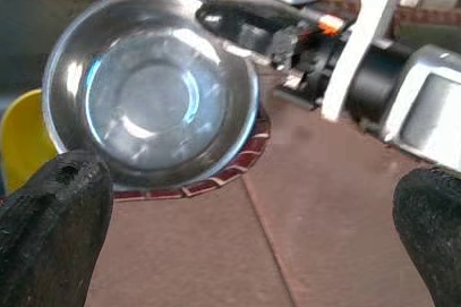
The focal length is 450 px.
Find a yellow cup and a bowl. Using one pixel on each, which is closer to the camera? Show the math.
Yellow cup: at (23, 138), depth ≈ 41.6 cm
Bowl: at (144, 92), depth ≈ 33.0 cm
Compare the depths: 33.0 < 41.6
Closer: bowl
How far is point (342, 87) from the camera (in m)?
0.262
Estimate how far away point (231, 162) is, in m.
0.287
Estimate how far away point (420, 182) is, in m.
0.092
